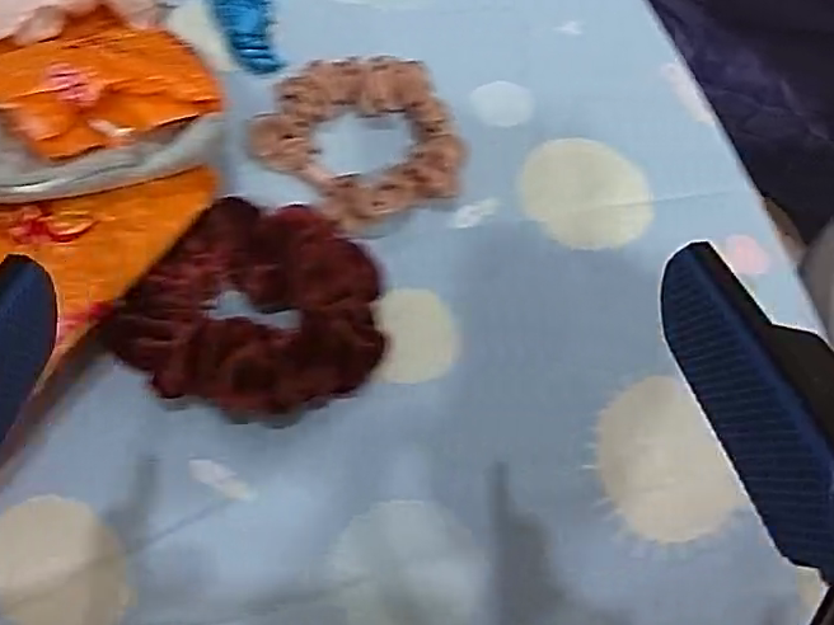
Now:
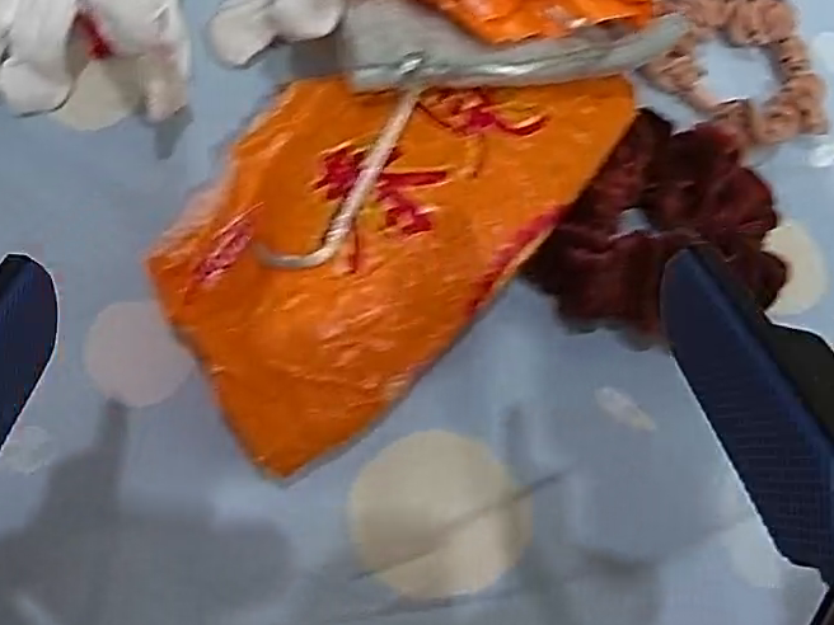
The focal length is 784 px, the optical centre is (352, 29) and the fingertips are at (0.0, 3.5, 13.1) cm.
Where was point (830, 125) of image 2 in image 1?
[461, 187]
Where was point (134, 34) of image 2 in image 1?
out of view
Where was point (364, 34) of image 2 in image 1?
out of view
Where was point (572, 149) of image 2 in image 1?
[120, 249]
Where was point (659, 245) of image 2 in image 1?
[211, 332]
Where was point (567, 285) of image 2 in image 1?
[149, 368]
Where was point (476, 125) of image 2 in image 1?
[31, 235]
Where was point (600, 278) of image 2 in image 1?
[172, 362]
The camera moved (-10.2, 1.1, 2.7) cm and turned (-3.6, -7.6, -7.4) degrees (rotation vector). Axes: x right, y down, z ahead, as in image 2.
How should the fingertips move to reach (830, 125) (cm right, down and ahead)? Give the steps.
Match in image 1: (461, 187)
Lens distortion: too large to triangulate
Estimated depth ≈ 25.6 cm
Right of the camera ≈ 18.2 cm
Down from the camera ≈ 3.7 cm
Offset = (right, down, depth) − fingertips = (18.2, 3.7, 25.6) − (0.0, 3.5, 13.1) = (18.2, 0.2, 12.5) cm
Between the fingers? no
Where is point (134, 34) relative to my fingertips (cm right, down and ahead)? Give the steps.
Match in image 1: out of view, so can't triangulate
Estimated depth ≈ 22.5 cm
Right of the camera ≈ -6.4 cm
Down from the camera ≈ 0.2 cm
Offset = (right, down, depth) − fingertips = (-6.4, 0.2, 22.5) − (0.0, 3.5, 13.1) = (-6.4, -3.3, 9.4) cm
Between the fingers? no
